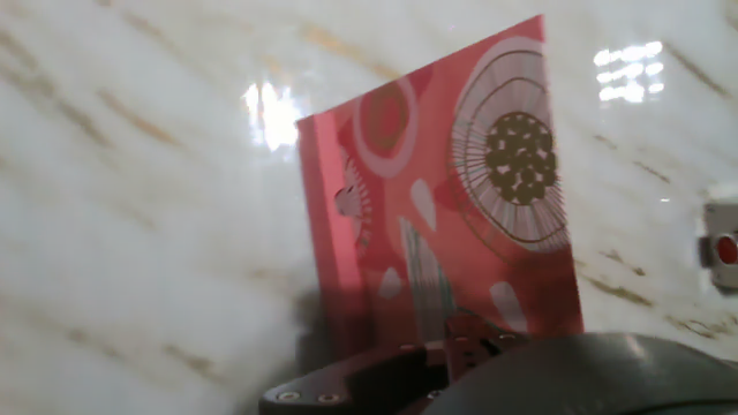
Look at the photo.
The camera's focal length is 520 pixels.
### Give the depth of the spot at pixel (280, 337) relative to the camera. (Unit: inches)
16.4

### camera to the spot at pixel (337, 17) distance pls
(Unit: inches)
16.2

### What is the depth value of the spot at pixel (172, 88)? (Unit: inches)
15.7

### Please report the distance between the lens and the spot at pixel (631, 52). (Unit: inches)
17.6

